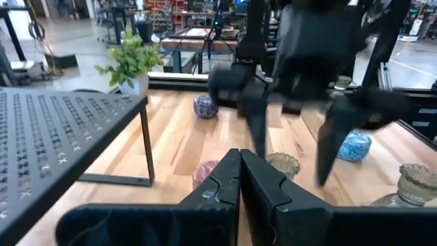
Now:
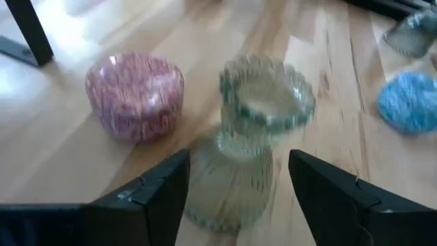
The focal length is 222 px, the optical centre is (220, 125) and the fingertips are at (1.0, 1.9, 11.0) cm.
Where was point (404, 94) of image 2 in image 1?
[346, 144]
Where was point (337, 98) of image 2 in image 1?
[310, 154]
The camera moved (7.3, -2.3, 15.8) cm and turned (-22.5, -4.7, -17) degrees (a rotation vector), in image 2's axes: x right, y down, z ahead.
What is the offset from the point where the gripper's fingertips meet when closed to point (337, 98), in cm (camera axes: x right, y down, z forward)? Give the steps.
Same point in image 1: (310, 154)
Lens distortion: small
Without the rotation = (310, 154) rotated by (22.5, 4.7, 17) degrees = (332, 96)
Shift in x = 332 - 337 = -5 px, too small to triangulate
Depth by eye ≈ 24.6 cm
Right of the camera = (x - centre x) · depth / focal length = (337 - 220) · 24.6 / 222 = 13.0 cm
Down from the camera = (y - centre y) · depth / focal length = (98 - 125) · 24.6 / 222 = -3.0 cm
From the fingertips = (right, down, depth) - fingertips = (13.0, -3.0, 24.6) - (1.0, 1.9, 11.0) = (12.0, -4.9, 13.6) cm
Between the fingers? no
